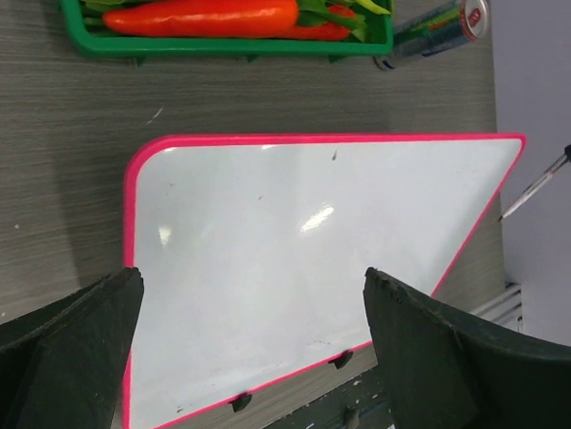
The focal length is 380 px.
The whiteboard @ (255, 233) sideways from the fingers: how far?
Answer:
Approximately 0.1 centimeters right.
How far must you still advance to be level with the whiteboard @ (255, 233)?
Answer:
That'd be 8.9 centimeters.
